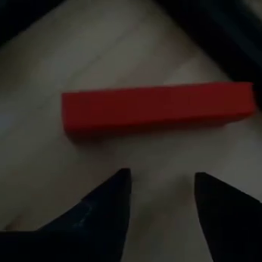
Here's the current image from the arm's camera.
<question>how long the long red bar near (158, 108) is?</question>
<answer>~3.2 inches</answer>
<question>Edge to edge, how wide is the long red bar near (158, 108)?</question>
<answer>~0.7 inches</answer>
<question>For this image, determine the depth of the long red bar near (158, 108).</question>
<answer>~3.9 inches</answer>
